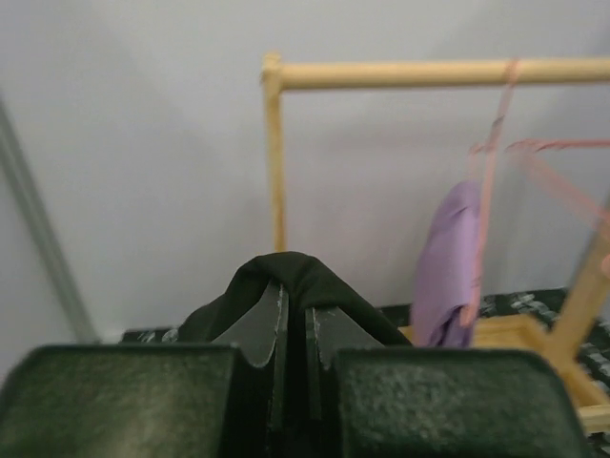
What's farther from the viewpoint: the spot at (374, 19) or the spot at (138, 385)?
the spot at (374, 19)
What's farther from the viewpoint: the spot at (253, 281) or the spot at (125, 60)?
the spot at (125, 60)
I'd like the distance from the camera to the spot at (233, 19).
56.3 cm
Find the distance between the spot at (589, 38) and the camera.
64.4 cm
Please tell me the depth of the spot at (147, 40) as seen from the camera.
56.2 cm
